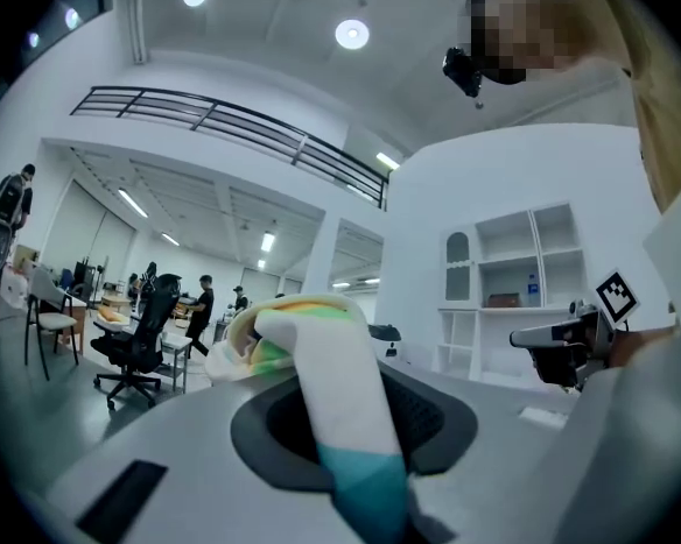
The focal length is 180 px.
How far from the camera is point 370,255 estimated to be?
14.216 feet

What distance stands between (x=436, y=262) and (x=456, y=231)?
528 millimetres

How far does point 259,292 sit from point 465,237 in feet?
21.648

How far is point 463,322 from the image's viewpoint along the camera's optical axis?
4.031 feet

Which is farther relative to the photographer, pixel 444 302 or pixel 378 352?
pixel 378 352

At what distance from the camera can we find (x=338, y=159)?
9.090ft

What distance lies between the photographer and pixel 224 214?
2.942 m

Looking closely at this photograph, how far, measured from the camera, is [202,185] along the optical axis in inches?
92.67

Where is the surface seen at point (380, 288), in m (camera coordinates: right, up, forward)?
(0.565, -0.232, 2.431)

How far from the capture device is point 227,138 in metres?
1.985

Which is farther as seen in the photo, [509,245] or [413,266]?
[413,266]

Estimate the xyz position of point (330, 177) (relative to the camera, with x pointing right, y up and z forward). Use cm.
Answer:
(-18.0, 157.3, 274.0)

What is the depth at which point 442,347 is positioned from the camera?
1.166 metres

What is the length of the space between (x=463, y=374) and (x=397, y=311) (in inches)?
40.73

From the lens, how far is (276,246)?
4.484 m

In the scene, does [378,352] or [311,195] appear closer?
[378,352]

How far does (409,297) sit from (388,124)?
4040 millimetres

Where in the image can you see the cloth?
[329,403]
